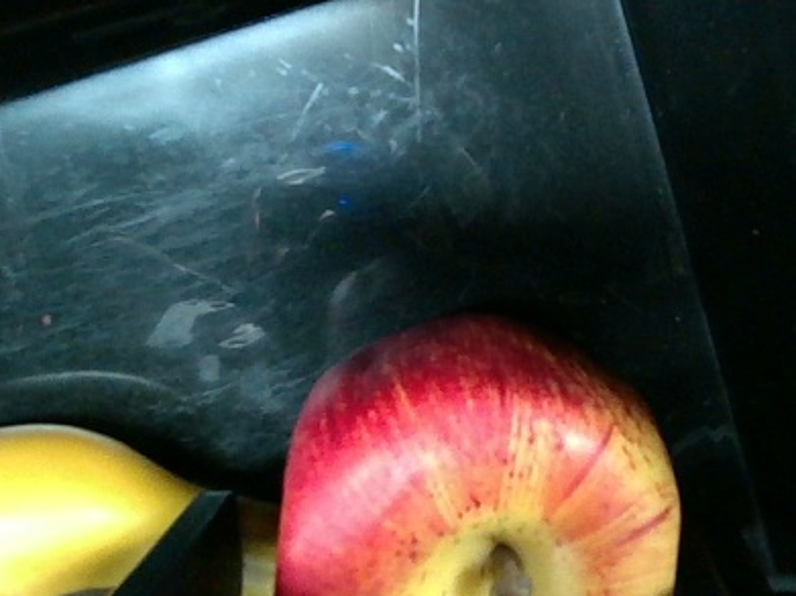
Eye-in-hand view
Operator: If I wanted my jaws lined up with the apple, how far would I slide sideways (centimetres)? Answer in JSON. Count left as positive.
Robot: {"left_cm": -0.6}
